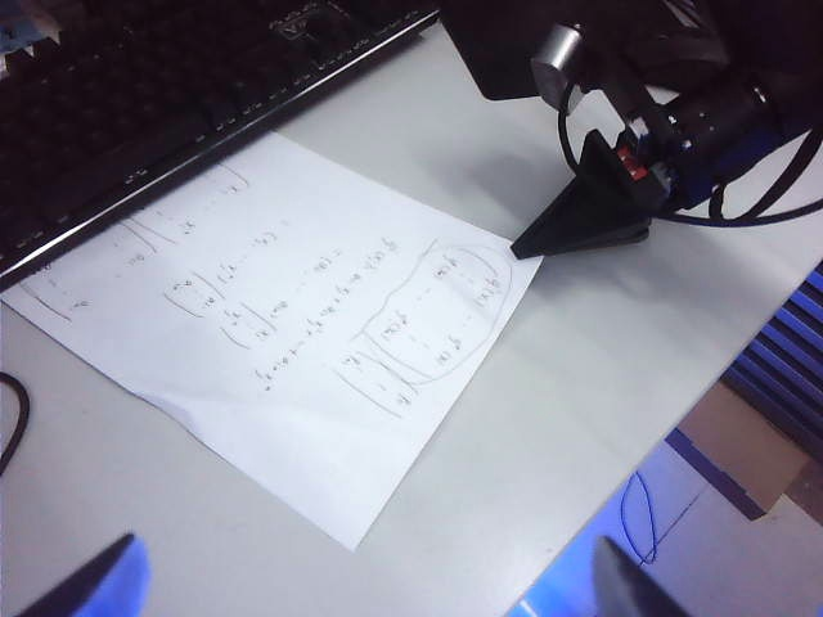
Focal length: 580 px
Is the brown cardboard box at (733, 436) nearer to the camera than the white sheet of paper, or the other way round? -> Closer: the white sheet of paper
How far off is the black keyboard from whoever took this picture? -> Close to 38 cm.
